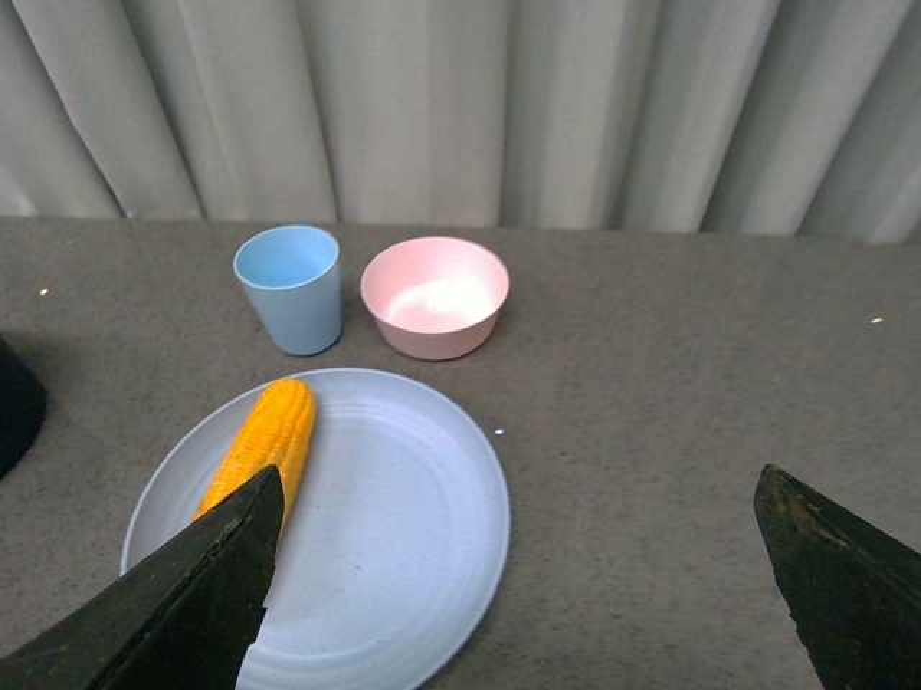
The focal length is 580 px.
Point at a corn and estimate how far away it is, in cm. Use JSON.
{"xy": [274, 437], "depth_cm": 35.4}
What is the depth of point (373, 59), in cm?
48.9
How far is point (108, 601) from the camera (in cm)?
6.7
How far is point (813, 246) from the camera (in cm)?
58.7
